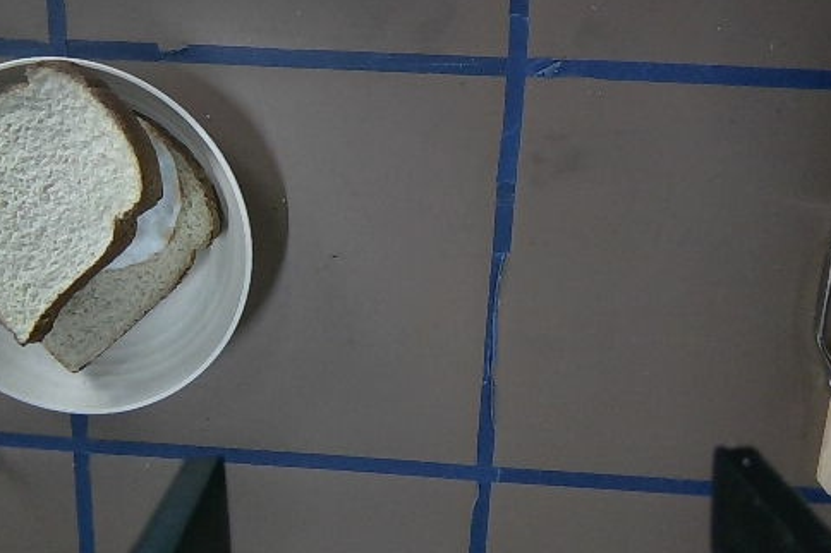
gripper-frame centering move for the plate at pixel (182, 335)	14.0 centimeters to the left; 5.6 centimeters down
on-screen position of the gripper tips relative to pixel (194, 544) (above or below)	above
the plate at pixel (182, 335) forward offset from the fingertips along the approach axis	28.9 centimeters
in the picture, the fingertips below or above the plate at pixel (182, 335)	below
